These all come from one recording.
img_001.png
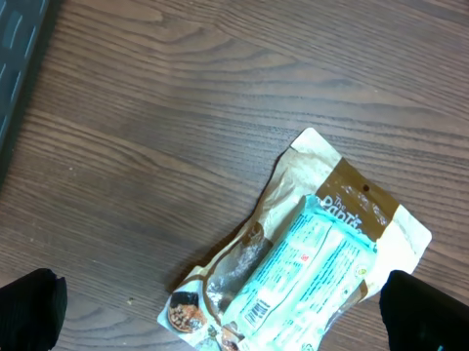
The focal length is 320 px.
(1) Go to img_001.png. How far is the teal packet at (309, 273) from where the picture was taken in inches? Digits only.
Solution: 10.1
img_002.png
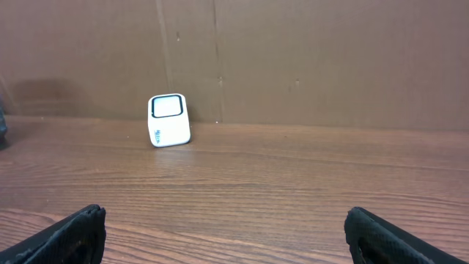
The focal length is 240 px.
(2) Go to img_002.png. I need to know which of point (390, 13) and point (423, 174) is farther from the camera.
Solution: point (390, 13)
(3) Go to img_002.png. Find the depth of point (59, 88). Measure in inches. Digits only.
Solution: 29.2
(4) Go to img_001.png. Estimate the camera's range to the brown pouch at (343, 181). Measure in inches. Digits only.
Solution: 11.6
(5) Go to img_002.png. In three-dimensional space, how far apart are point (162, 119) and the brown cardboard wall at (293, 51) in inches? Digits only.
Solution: 13.3
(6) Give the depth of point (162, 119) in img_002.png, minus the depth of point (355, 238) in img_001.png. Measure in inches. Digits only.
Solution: 10.7
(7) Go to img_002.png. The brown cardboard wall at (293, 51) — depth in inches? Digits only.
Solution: 21.7
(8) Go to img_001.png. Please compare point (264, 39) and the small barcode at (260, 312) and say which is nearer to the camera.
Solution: small barcode at (260, 312)
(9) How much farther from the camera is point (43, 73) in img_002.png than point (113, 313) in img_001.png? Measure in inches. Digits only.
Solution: 17.0
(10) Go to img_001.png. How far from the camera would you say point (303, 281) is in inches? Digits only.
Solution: 10.1
